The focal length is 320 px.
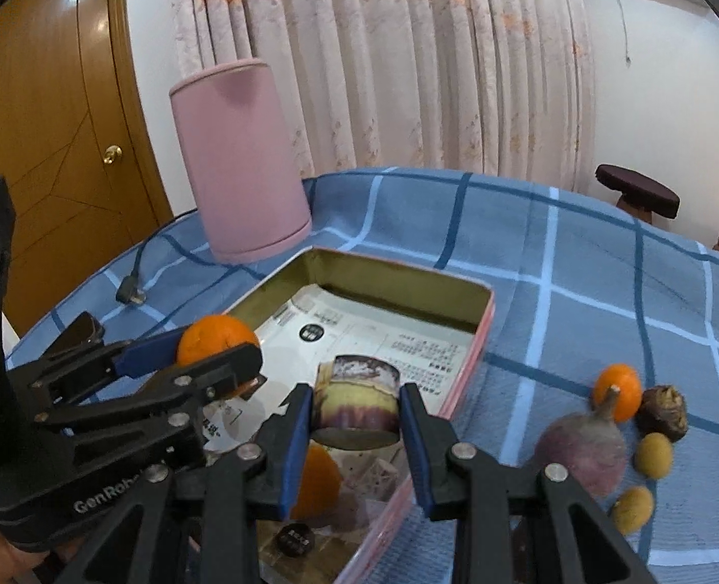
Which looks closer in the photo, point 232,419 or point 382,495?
point 382,495

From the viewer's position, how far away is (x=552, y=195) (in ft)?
0.920

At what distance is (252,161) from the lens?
0.959 ft

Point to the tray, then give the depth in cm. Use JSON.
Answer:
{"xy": [485, 316], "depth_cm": 15.9}

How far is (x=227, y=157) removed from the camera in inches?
11.03

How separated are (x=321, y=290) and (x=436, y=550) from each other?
8.41 inches

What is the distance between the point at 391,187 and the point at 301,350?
9.14 inches

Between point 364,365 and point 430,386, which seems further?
point 430,386

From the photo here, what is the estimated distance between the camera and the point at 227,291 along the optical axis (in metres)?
0.295

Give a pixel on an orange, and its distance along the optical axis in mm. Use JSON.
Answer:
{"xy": [320, 482], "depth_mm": 115}

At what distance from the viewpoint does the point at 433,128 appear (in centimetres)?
112.4

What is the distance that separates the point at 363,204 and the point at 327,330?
200 millimetres

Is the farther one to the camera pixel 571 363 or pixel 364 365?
pixel 571 363

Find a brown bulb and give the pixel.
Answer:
(662, 405)

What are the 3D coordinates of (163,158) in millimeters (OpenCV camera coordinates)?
(-628, -446, 804)

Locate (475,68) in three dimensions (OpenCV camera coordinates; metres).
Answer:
(0.490, -0.956, 1.010)

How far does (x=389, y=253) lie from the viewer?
0.326 m

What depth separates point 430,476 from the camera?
6.8cm

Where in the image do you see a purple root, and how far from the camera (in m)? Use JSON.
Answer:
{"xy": [582, 450], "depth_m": 0.094}

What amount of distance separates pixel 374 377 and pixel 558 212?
0.283 metres

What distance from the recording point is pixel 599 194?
177.1cm
